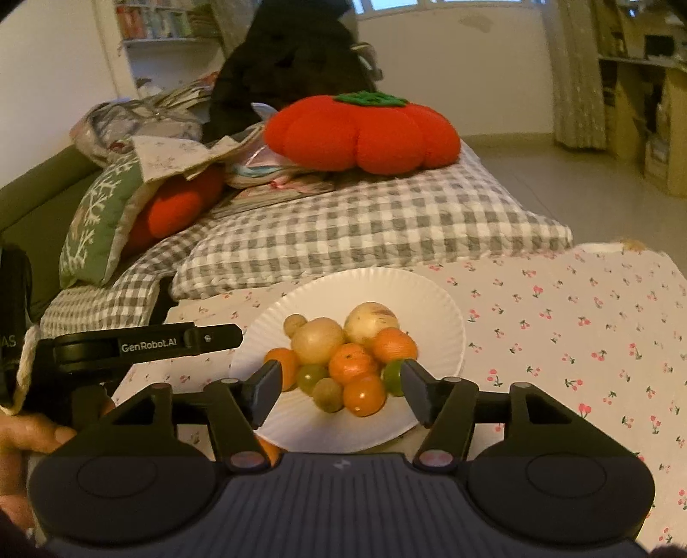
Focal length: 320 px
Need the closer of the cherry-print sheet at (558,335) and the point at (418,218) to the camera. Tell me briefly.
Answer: Pretty sure it's the cherry-print sheet at (558,335).
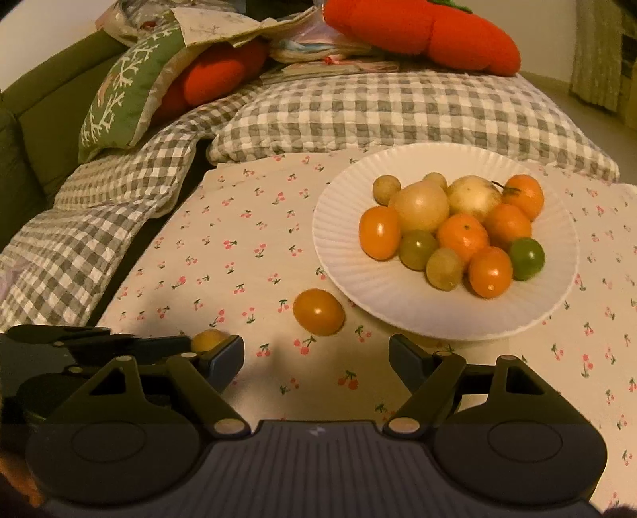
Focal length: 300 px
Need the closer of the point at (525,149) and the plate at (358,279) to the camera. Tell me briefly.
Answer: Pretty sure it's the plate at (358,279).
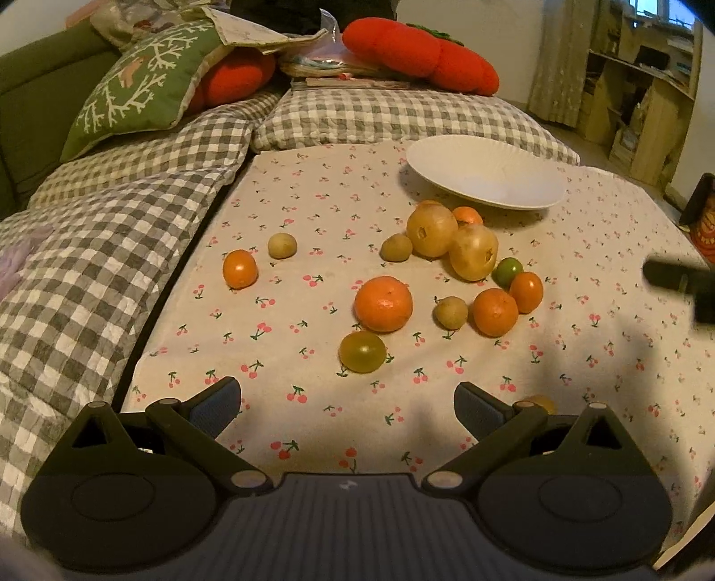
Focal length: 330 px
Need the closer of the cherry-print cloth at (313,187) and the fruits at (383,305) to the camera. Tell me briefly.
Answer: Pretty sure it's the fruits.
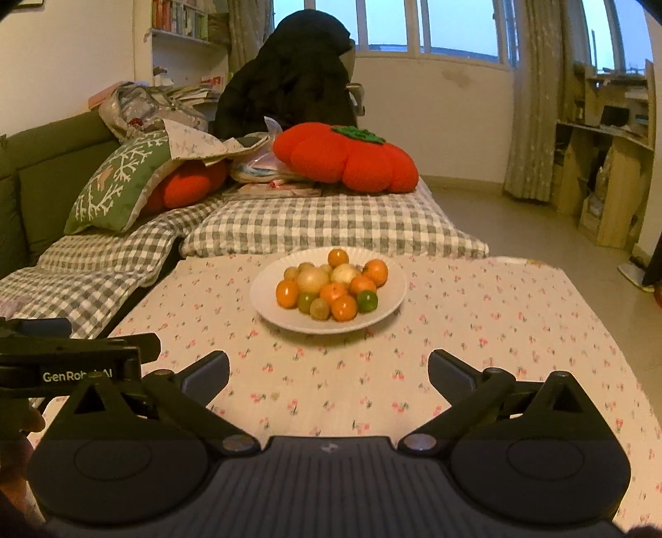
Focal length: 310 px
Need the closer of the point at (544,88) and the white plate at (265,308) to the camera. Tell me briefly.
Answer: Pretty sure it's the white plate at (265,308).
